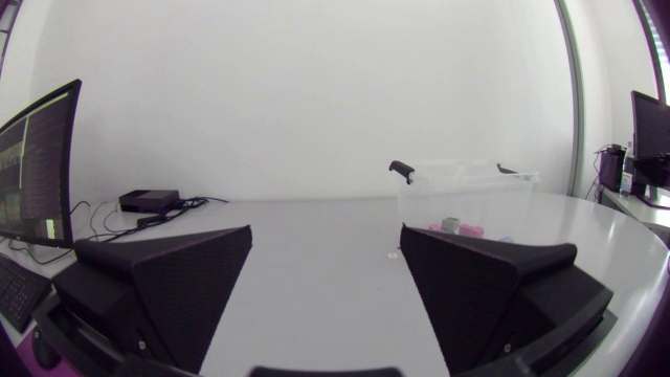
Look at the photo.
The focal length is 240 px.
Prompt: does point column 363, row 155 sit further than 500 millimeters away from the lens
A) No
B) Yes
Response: B

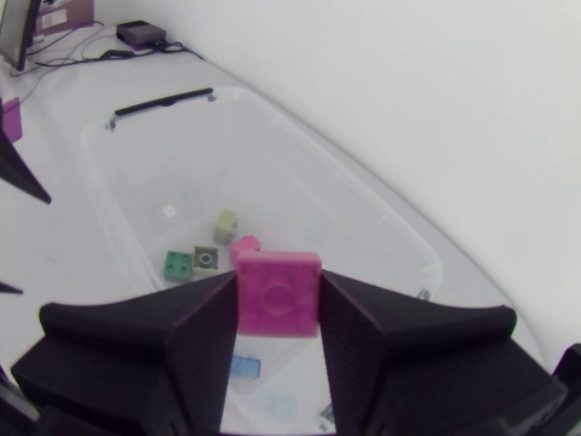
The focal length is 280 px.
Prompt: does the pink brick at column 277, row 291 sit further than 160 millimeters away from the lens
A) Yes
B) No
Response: B

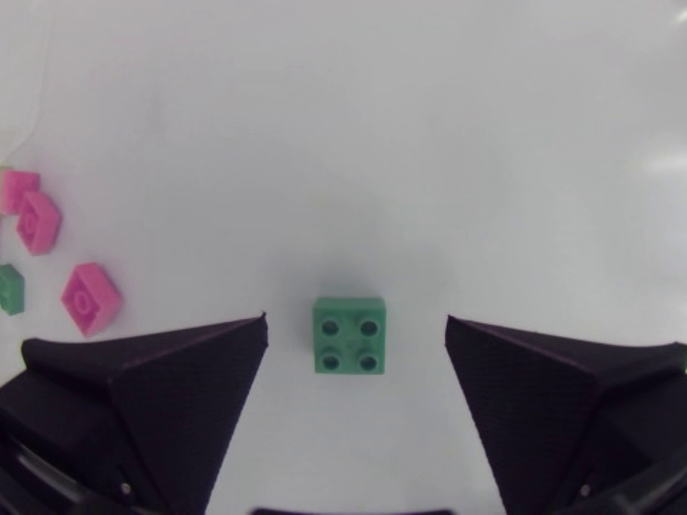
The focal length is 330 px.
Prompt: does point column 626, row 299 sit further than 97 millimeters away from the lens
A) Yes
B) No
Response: A

